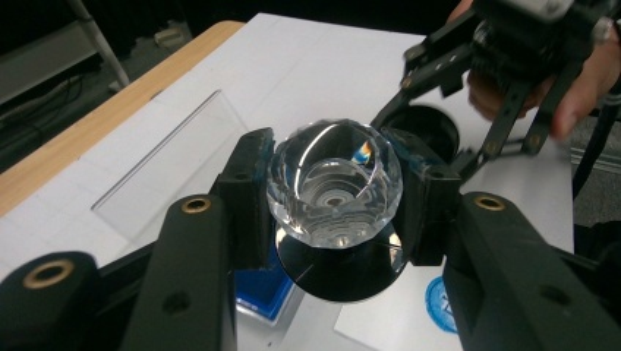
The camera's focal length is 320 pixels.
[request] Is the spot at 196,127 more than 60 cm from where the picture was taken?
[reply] No
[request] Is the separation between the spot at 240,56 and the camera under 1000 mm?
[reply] Yes
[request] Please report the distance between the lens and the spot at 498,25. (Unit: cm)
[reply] About 17.2 cm
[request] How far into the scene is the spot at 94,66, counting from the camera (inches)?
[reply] About 68.4 in
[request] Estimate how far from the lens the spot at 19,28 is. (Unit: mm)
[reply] About 1285 mm
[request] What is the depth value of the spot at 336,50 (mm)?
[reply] About 487 mm
